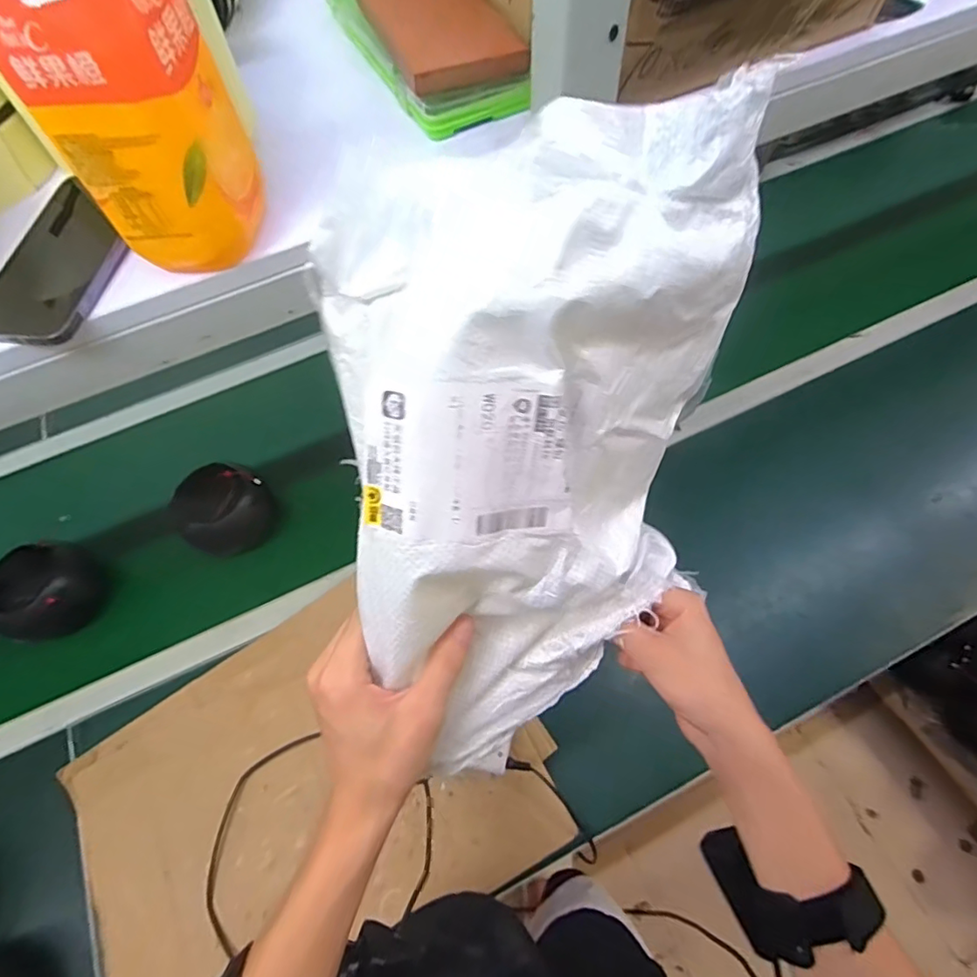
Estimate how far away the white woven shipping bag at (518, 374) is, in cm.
31.1
